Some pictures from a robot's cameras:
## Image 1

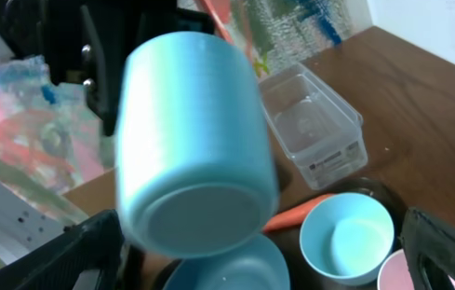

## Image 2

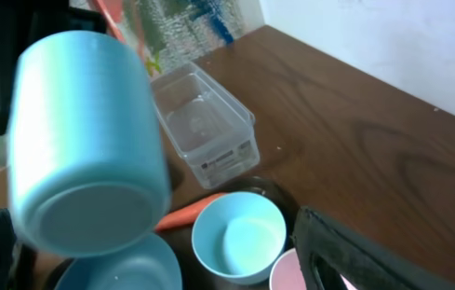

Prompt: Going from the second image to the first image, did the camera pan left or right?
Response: left

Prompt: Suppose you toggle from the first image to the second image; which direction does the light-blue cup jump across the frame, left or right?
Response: left

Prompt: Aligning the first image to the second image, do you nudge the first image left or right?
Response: left

